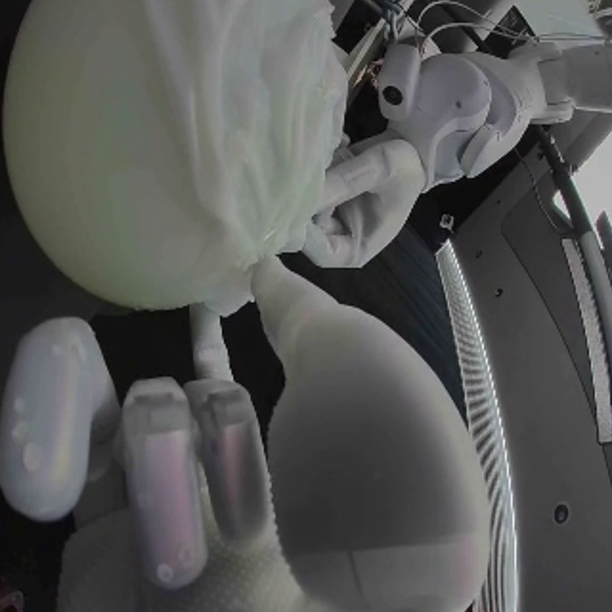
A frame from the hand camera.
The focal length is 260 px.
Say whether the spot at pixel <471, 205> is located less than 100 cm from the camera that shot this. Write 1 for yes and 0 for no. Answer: 0
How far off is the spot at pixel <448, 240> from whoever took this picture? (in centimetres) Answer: 267.9
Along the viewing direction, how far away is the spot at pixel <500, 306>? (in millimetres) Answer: 1665
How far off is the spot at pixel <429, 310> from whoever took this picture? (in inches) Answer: 68.9
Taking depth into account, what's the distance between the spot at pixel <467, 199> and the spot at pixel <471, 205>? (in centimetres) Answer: 6.6
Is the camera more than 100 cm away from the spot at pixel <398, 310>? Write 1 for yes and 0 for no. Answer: 1
